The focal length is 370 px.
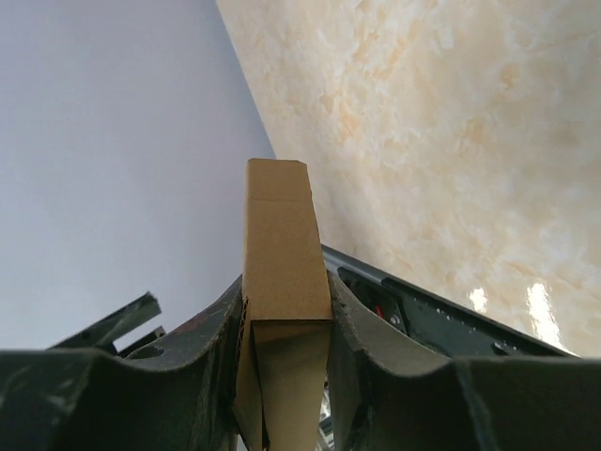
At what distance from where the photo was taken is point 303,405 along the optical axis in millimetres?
135

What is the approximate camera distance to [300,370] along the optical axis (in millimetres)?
121

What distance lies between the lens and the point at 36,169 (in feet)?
2.246

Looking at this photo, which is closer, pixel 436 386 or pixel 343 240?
pixel 436 386

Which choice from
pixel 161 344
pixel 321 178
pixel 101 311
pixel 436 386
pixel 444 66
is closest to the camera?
pixel 436 386

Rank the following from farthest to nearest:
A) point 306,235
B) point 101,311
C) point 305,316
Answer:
point 101,311
point 306,235
point 305,316

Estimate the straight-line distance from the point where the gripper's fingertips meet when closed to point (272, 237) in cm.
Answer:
2.7

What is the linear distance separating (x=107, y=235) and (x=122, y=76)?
1.028ft

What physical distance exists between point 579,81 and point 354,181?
0.306 meters

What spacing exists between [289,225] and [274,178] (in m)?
0.028

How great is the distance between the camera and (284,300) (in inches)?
4.35

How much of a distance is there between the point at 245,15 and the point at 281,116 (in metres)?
0.166

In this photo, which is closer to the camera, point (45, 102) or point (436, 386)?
point (436, 386)

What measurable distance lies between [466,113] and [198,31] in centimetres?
65.1

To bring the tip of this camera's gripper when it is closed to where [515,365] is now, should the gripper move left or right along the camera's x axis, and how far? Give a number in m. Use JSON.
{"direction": "right", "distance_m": 0.023}

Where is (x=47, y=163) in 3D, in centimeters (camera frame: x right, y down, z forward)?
(-47.9, -12.4, 68.9)

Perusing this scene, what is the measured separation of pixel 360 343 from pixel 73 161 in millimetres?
784

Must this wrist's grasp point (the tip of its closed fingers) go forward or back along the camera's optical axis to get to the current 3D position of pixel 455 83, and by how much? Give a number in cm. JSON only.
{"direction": "forward", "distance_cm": 11.5}

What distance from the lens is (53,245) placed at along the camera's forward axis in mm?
713

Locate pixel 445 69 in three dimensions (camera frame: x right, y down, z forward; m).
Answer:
(0.106, -0.117, 0.267)

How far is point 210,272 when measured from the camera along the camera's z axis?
81.6 centimetres

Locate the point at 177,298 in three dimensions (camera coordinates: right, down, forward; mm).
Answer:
(-269, 152, 802)

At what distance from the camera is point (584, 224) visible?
0.220 meters

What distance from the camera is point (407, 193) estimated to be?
15.09 inches

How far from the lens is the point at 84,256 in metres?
0.732

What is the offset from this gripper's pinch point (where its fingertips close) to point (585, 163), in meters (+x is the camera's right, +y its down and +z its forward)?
(0.164, -0.057, 0.056)

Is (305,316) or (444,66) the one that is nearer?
(305,316)
